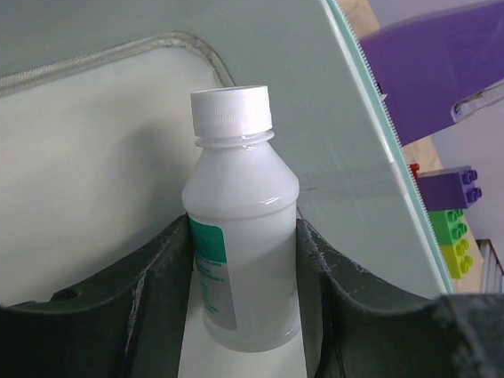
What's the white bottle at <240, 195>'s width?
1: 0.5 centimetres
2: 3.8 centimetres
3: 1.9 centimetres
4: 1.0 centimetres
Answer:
2
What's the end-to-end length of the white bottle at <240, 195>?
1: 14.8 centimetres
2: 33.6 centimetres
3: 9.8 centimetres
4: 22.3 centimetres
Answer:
3
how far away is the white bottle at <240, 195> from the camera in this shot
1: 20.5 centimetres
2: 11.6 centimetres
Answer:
2
